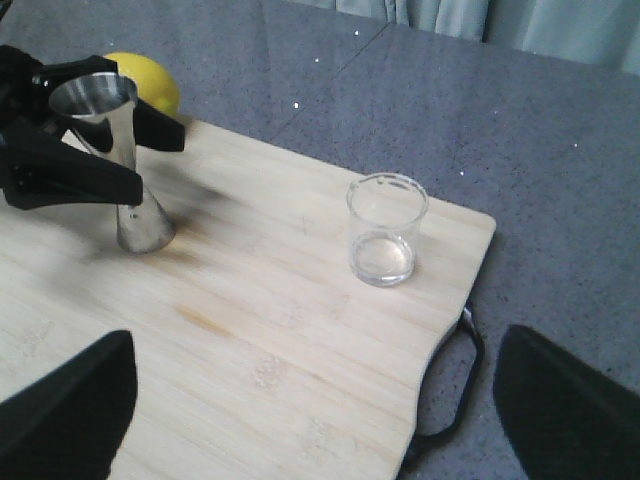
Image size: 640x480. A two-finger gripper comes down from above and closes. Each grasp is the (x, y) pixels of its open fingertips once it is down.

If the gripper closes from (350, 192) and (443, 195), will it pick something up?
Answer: No

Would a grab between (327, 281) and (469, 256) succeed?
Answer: No

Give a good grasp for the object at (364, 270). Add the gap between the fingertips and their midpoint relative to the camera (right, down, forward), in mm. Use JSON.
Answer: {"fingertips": [[328, 223], [439, 238]], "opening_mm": 71, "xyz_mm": [38, 1, 312]}

